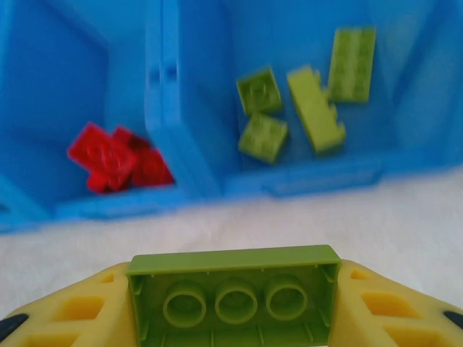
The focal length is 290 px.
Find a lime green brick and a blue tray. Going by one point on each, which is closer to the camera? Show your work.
Lime green brick: at (351, 69), depth ≈ 22.8 cm
Blue tray: at (152, 66), depth ≈ 16.6 cm
Compare the depths: 16.6 < 22.8
Answer: blue tray
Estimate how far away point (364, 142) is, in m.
0.222
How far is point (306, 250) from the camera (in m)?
0.079
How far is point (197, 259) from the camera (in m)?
0.076
